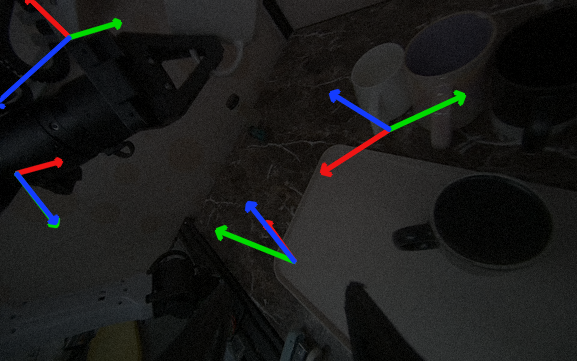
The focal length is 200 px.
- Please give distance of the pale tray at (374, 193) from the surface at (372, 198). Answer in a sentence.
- distance from the pale tray at (374, 193) to the surface at (372, 198) is roughly 1.0 centimeters
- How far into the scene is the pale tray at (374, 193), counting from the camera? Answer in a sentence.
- The estimated depth of the pale tray at (374, 193) from the camera is 33.4 centimeters.
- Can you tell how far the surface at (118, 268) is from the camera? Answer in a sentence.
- Judging by eye, the surface at (118, 268) is 59.0 centimeters from the camera.
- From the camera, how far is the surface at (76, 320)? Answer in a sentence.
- The surface at (76, 320) has a depth from the camera of 29.2 centimeters.
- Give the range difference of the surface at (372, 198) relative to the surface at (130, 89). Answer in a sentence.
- Along the optical axis, the surface at (372, 198) is offset behind the surface at (130, 89) by 17.9 centimeters.
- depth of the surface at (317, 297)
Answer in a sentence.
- The surface at (317, 297) lies at roughly 32.8 centimeters from the camera.
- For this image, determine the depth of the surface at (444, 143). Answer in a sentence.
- In camera coordinates, the surface at (444, 143) has a depth of 24.9 centimeters.
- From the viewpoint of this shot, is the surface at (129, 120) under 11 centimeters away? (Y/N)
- N
